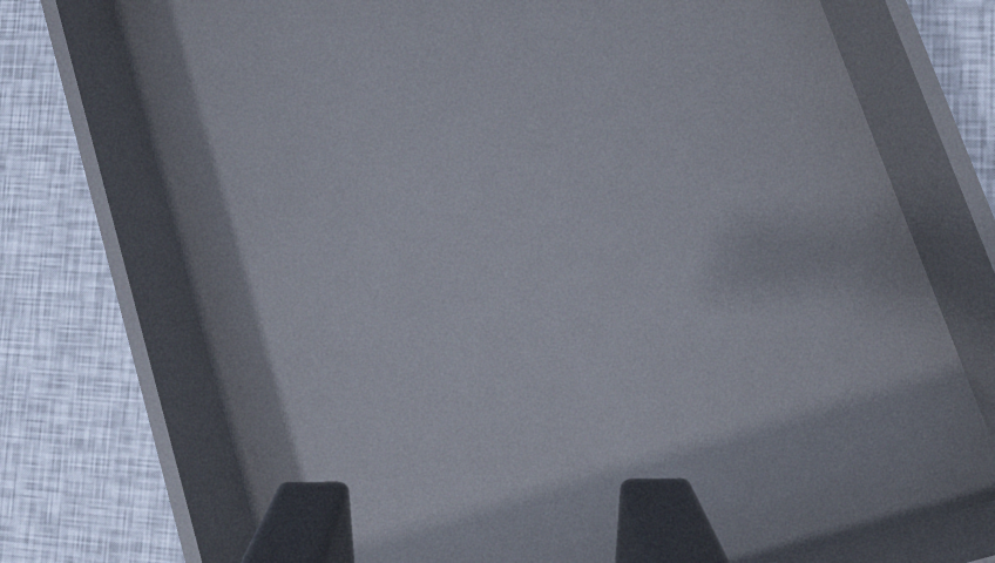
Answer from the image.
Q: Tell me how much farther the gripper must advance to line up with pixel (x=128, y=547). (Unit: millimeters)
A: About 127 millimeters.
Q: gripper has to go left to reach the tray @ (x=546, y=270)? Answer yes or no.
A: no
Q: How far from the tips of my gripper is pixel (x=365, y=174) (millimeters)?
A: Roughly 173 millimeters.
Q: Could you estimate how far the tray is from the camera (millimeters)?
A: It's about 237 millimeters away.
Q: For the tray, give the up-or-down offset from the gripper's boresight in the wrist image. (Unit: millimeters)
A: 1 millimeter up relative to the gripper axis.
